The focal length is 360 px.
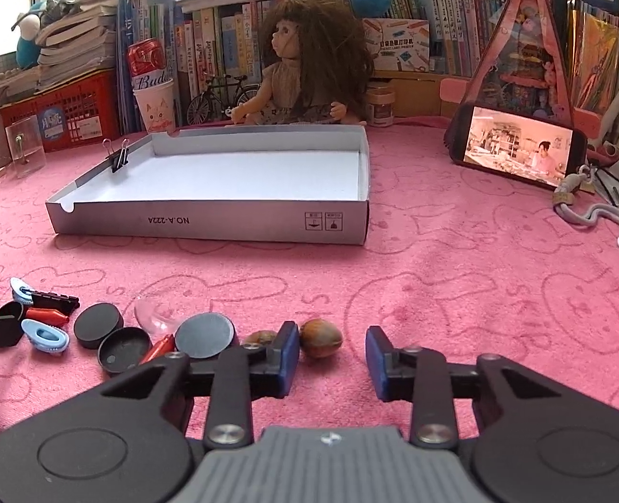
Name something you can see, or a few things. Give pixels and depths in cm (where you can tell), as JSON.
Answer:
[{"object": "cord", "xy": [590, 218]}, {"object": "brown nut", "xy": [320, 338], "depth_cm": 16.1}, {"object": "phone", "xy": [519, 151], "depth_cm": 35.7}]

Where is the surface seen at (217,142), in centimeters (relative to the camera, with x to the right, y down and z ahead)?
(-12.7, -14.7, 46.0)

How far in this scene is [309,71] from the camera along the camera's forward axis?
0.480 m

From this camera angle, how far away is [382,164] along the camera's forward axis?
0.404 meters

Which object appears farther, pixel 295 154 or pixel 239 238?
pixel 295 154

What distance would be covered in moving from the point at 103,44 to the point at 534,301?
77.4 centimetres

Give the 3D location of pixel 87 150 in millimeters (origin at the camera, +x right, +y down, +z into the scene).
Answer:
(-446, -197, 593)

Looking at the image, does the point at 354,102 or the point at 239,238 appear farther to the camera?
the point at 354,102

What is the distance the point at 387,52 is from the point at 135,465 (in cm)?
64.5

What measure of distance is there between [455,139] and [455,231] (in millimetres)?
189

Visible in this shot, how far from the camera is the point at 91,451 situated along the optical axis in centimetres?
4.6

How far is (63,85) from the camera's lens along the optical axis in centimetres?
56.0

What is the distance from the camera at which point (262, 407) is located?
152 mm

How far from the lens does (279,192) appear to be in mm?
341

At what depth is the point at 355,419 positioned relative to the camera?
0.473ft

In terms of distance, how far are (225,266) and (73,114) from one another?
659 millimetres

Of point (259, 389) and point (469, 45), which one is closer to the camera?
point (259, 389)

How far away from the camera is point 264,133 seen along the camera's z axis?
44.8 centimetres
